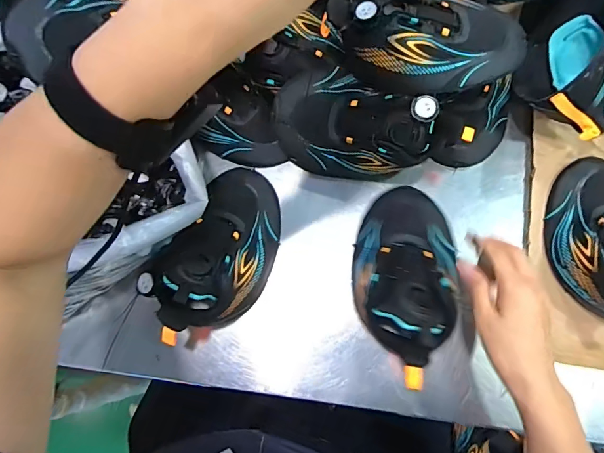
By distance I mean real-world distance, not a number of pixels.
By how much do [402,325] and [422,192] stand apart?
17.5 centimetres

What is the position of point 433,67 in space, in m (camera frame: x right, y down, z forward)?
(0.131, -0.159, 0.410)

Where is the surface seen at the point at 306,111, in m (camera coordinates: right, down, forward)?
(0.006, -0.128, 0.464)

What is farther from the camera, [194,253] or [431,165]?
[431,165]

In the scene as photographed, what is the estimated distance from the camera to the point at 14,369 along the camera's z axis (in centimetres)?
23.7

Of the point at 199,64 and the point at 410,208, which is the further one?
the point at 410,208

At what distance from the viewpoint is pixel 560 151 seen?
1.605 ft

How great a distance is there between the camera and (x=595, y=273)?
0.408 m

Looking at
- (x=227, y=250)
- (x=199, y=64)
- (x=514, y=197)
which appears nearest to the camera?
(x=199, y=64)

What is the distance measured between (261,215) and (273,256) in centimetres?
4.9

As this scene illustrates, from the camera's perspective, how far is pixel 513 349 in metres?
0.345

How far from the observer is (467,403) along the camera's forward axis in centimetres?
45.7

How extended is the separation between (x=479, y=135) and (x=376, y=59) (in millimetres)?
175

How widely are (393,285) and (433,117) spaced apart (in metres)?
0.173

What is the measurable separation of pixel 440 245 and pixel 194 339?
0.292m

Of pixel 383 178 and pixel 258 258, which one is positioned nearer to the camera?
pixel 258 258

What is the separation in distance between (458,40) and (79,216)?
0.372 metres

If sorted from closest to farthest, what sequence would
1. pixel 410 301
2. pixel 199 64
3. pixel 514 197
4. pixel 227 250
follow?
pixel 199 64 → pixel 410 301 → pixel 227 250 → pixel 514 197

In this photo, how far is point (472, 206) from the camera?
494 mm

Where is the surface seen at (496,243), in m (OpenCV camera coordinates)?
(0.182, 0.015, 0.385)

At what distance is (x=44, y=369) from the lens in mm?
257

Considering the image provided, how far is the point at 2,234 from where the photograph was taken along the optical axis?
0.776 feet

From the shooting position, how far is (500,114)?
51.2cm
